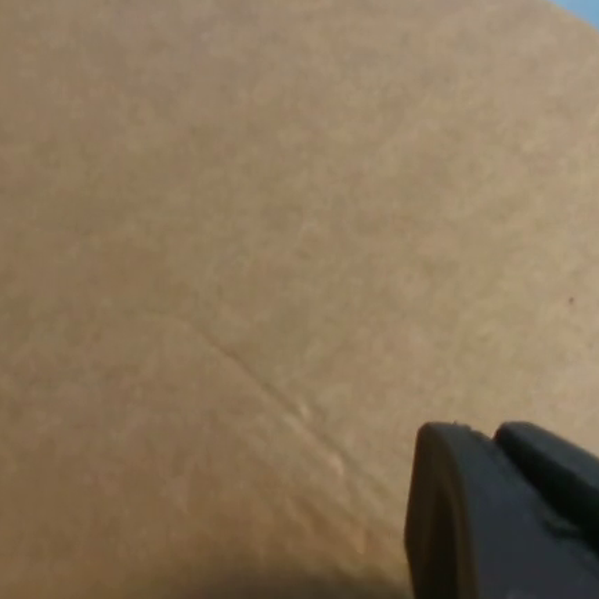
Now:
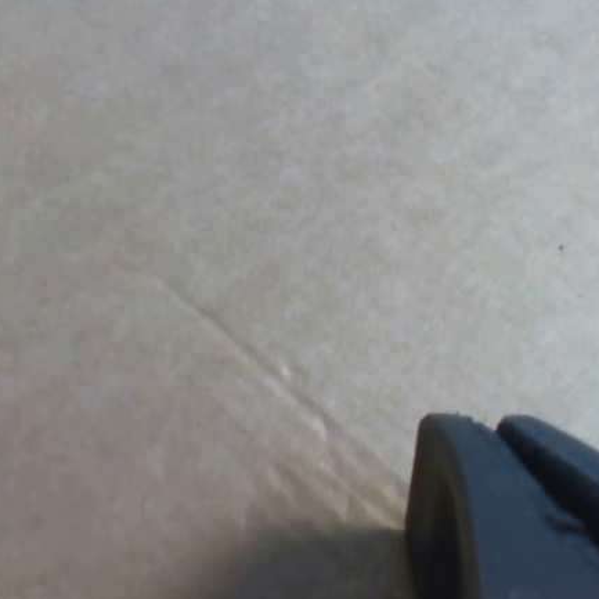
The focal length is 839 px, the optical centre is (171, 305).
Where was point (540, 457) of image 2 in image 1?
on the gripper
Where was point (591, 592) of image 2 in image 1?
on the gripper
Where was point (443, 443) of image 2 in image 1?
on the gripper
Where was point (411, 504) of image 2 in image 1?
on the gripper
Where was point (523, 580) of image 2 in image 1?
on the gripper
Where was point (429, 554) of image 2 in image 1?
on the gripper
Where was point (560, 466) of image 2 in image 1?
on the gripper
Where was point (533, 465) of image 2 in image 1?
on the gripper
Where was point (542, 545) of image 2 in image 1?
on the gripper
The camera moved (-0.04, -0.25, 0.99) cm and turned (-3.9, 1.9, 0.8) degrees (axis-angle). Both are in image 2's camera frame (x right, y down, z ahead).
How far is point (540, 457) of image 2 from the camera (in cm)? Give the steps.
Match in image 1: it moves with the camera, so can't triangulate
Estimated depth ≈ 10.2 cm
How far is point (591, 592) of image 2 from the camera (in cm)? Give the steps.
Match in image 1: it moves with the camera, so can't triangulate
Estimated depth ≈ 7.6 cm
